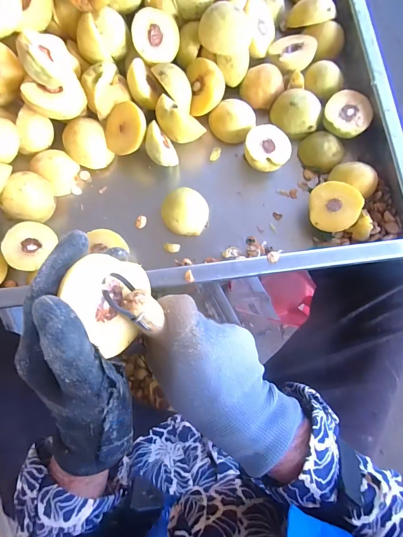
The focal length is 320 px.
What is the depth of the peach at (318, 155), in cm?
45.8
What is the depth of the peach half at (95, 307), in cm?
22.6
